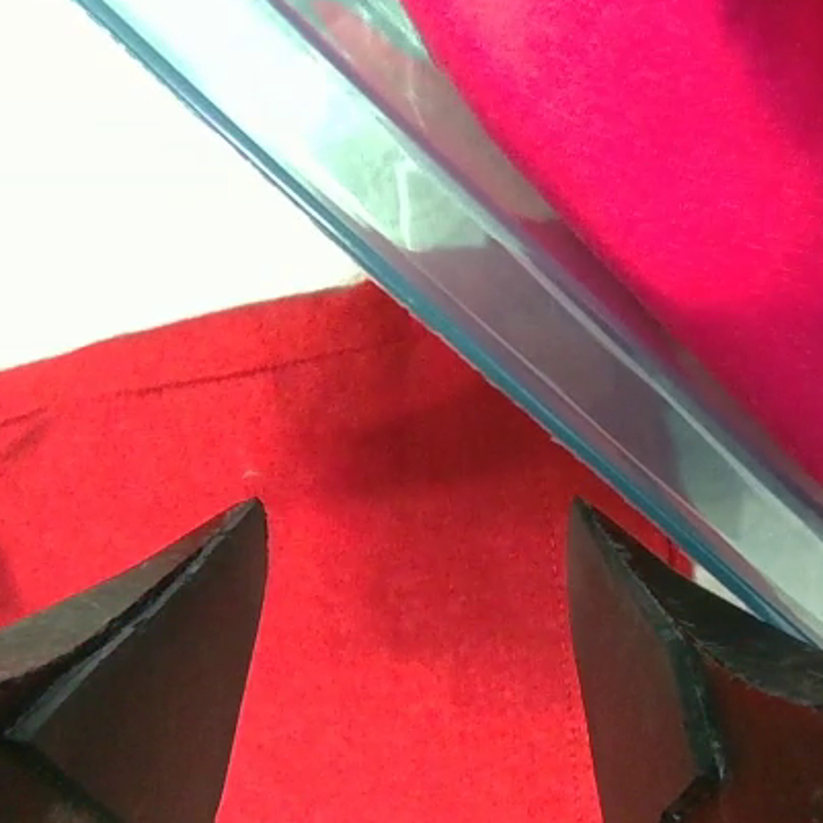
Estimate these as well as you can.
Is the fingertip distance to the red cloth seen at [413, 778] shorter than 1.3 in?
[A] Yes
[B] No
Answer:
[B]
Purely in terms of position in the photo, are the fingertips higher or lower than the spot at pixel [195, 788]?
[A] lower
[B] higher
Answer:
[B]
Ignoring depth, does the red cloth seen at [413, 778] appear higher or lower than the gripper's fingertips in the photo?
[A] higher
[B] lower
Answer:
[B]
